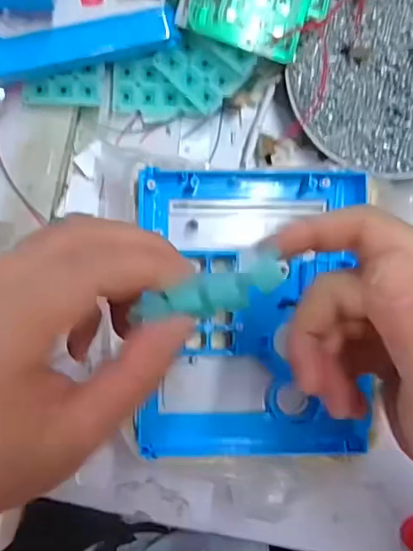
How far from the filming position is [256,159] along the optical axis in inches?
12.97

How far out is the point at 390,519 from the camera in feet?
1.094

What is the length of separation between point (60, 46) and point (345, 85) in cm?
18.3

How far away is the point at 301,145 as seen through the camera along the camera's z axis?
0.326 meters

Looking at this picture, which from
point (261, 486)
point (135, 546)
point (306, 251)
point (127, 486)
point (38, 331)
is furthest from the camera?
point (135, 546)

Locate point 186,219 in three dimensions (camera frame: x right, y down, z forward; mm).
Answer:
(-13, -33, 298)

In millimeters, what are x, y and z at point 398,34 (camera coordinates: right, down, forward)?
(123, -156, 337)

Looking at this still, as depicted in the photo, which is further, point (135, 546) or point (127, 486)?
point (135, 546)

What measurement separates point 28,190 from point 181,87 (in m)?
0.116

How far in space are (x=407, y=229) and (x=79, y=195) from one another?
0.673ft

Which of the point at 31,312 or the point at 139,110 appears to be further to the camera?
the point at 139,110

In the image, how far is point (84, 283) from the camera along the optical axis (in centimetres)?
15.4

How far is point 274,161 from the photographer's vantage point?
0.325 metres

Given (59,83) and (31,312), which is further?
(59,83)

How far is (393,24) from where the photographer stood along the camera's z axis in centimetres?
33.7

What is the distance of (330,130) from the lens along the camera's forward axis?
337mm

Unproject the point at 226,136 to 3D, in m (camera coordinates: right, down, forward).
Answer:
(0.012, -0.092, 0.334)

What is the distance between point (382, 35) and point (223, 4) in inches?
4.34

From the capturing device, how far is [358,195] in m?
0.295

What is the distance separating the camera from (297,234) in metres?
0.206

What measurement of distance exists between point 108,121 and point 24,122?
54 mm

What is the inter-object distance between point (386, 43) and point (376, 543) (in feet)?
1.079

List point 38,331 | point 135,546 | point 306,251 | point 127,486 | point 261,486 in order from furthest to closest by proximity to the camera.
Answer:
1. point 135,546
2. point 127,486
3. point 261,486
4. point 306,251
5. point 38,331
